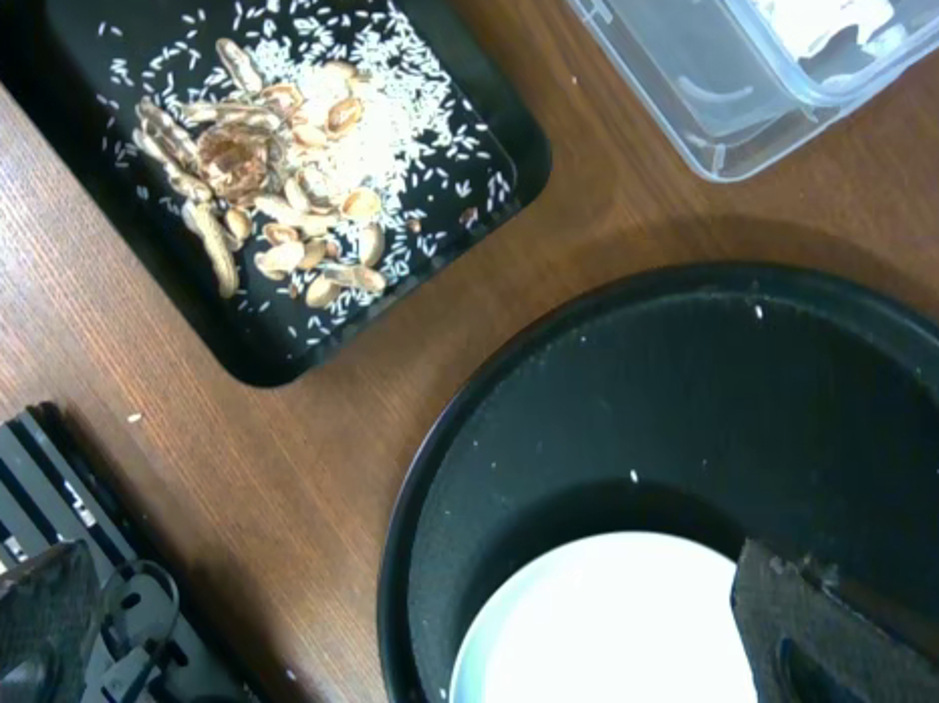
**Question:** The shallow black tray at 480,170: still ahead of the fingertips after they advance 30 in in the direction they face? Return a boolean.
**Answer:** False

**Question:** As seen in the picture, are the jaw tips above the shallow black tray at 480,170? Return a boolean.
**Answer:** False.

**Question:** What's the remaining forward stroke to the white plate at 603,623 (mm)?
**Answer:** About 183 mm, forward only.

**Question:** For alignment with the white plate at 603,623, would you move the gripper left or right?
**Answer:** It's right for the white plate at 603,623.

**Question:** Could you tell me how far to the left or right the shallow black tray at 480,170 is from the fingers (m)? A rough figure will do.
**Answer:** That's 0.03 m to the right.

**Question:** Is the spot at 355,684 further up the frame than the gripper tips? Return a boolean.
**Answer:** False.

